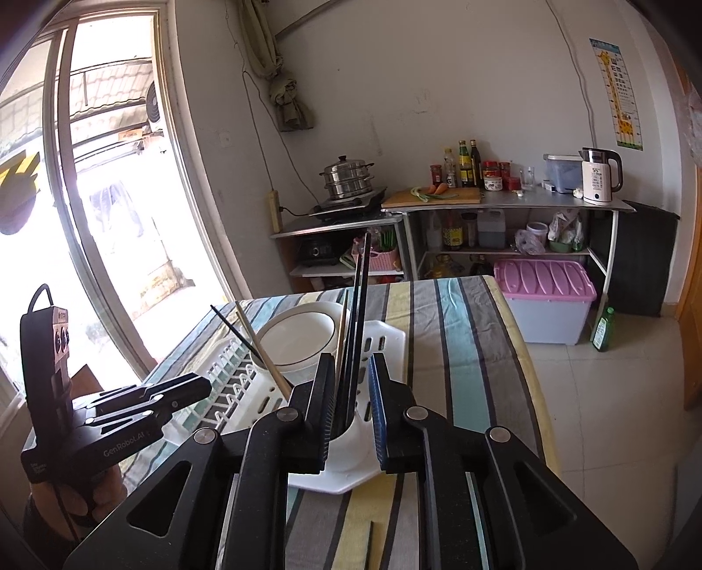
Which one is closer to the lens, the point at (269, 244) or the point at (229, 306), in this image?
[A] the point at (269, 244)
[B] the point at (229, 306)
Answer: [B] the point at (229, 306)
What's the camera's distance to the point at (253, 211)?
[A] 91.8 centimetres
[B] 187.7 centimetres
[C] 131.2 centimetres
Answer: [C] 131.2 centimetres
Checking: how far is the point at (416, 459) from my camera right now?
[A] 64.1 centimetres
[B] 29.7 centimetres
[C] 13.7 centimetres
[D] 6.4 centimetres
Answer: [D] 6.4 centimetres
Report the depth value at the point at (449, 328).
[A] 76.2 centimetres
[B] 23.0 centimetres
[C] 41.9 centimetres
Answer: [C] 41.9 centimetres
